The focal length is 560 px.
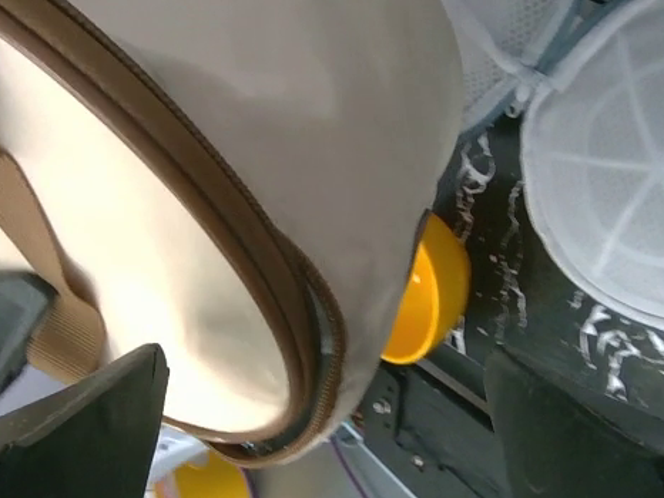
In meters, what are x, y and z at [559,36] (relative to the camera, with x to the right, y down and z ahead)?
(0.112, -0.105, 0.282)

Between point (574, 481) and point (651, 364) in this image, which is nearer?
point (574, 481)

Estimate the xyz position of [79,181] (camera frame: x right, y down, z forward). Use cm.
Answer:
(-5.9, -1.6, 13.0)

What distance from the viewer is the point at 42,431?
0.09 meters

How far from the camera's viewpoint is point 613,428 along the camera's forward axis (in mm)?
86

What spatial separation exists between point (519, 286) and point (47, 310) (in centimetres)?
26.7

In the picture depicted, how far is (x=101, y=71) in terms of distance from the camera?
0.326 feet

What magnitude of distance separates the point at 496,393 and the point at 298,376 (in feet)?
0.17

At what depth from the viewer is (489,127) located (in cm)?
33.1

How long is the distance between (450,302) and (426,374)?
12.6cm

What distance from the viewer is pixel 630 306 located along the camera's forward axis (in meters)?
0.28

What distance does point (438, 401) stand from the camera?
0.43 metres

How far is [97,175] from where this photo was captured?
12.5 cm

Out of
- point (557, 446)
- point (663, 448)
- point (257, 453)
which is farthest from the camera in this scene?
point (257, 453)

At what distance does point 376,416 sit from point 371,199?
39.6cm

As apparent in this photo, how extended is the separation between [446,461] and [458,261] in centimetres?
18.6

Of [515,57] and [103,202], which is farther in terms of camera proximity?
[515,57]

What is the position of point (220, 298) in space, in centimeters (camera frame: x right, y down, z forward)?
(-2.6, 1.2, 13.1)

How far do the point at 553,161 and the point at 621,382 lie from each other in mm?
126

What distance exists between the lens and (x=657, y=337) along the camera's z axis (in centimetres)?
27.9

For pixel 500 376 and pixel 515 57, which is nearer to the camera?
pixel 500 376

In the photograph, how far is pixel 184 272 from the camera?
0.13 metres

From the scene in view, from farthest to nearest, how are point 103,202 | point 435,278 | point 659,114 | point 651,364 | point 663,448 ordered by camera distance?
point 435,278 > point 651,364 > point 659,114 > point 103,202 > point 663,448
